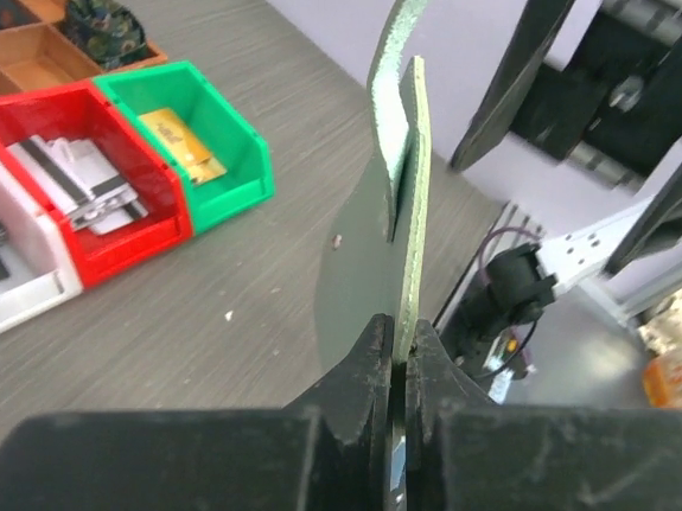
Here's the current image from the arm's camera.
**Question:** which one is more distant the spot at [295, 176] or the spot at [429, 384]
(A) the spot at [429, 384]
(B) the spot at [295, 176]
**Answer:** (B)

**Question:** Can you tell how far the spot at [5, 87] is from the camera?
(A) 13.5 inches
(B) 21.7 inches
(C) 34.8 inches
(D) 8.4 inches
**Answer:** (B)

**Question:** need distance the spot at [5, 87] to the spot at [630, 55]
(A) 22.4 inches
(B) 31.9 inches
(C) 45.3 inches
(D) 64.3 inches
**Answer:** (A)

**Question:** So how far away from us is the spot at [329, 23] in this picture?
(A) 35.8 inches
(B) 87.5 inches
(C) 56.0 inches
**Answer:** (A)

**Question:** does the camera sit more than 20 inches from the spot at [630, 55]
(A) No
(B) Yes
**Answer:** (A)

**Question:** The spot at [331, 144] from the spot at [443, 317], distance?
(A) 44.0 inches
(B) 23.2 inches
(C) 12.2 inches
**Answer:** (C)

